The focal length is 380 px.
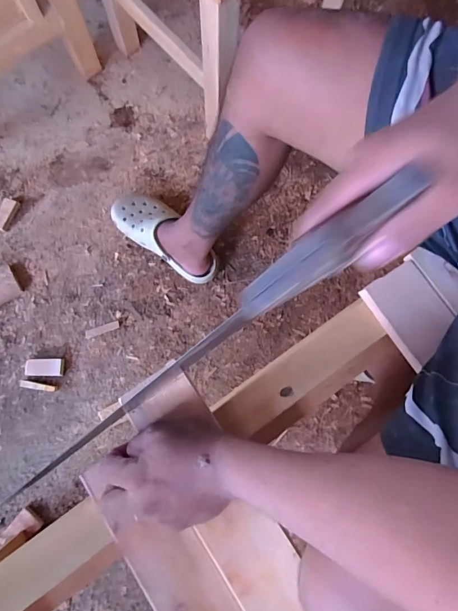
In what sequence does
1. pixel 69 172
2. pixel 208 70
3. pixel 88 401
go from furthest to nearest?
pixel 69 172
pixel 88 401
pixel 208 70

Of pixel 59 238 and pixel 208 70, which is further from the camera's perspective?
pixel 59 238

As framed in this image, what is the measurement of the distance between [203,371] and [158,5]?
980 millimetres

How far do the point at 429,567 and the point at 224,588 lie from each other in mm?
260

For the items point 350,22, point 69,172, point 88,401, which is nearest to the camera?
point 350,22

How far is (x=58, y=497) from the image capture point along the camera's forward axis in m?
0.822

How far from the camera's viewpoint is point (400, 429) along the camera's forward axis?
1.232ft

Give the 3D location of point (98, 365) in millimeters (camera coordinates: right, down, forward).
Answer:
(-287, 131, 850)

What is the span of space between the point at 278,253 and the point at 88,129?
58.4 centimetres

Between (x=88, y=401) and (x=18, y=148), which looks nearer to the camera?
(x=88, y=401)

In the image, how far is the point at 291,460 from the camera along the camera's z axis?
31.3 centimetres

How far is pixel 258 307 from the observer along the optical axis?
0.882ft

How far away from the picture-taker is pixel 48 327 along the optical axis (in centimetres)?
86.5

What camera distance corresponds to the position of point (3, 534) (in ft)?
2.628

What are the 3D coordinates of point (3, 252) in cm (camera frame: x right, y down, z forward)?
(-52.8, -12.5, 89.1)

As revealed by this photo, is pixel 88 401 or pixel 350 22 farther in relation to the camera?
pixel 88 401

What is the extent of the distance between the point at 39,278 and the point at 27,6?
0.547 meters

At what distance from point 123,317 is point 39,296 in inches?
7.81

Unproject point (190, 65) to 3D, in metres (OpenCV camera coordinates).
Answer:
(-0.080, -0.500, 0.779)

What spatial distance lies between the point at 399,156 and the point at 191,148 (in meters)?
0.796

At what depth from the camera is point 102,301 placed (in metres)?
0.877

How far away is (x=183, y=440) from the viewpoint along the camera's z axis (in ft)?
1.196

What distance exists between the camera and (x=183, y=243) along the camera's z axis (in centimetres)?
76.9
